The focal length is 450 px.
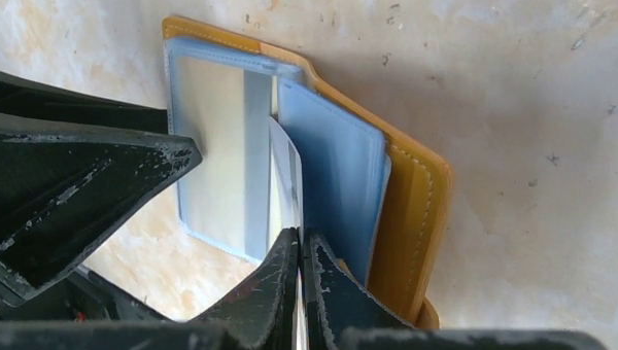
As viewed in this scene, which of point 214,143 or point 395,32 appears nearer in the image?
point 395,32

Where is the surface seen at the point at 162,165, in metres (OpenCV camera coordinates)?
(-0.060, -0.004, 0.182)

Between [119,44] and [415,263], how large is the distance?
19.3cm

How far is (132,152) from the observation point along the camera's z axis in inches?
6.81

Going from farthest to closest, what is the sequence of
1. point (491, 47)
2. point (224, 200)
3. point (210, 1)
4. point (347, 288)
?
point (224, 200), point (210, 1), point (491, 47), point (347, 288)

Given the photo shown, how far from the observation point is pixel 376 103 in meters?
0.144

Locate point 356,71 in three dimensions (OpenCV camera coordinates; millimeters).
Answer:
(16, -33, 144)

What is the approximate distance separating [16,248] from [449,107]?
0.155 metres

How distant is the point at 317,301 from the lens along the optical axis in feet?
0.284

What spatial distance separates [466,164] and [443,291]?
0.049 m

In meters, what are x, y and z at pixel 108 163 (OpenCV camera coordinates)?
(-0.076, -0.005, 0.170)

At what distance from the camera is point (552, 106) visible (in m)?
0.110

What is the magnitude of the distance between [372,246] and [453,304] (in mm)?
47

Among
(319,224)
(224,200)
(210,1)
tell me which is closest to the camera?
(319,224)

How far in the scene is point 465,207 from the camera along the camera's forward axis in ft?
0.446

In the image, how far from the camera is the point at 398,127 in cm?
14.1

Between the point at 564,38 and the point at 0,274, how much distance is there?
18.9cm

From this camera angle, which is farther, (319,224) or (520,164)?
(319,224)

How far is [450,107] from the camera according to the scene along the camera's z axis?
5.03 inches

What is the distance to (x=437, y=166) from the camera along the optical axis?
11.6 centimetres

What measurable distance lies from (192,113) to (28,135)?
0.065m

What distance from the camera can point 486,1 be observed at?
111 mm
